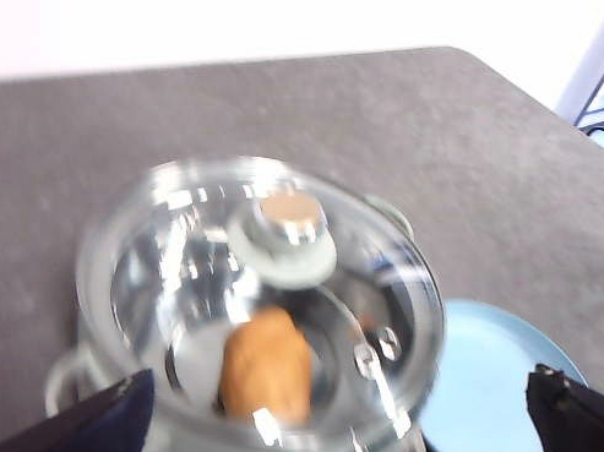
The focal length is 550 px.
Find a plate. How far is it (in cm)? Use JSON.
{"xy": [477, 425], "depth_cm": 49.5}
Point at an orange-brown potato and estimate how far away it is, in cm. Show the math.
Pixel: (267, 363)
Opposite edges: (225, 359), (310, 367)
Size in the image = √((310 − 225)² + (367 − 359)²) = 85 px
Real size ≈ 6.0 cm
Distance from the camera = focal length × real size ÷ size in the image = 550 × 6.0 ÷ 85 = 38.8 cm
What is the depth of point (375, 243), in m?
0.444
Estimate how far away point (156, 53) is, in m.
0.783
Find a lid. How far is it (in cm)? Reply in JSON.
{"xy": [158, 290], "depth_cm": 39.3}
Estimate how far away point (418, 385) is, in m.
0.358
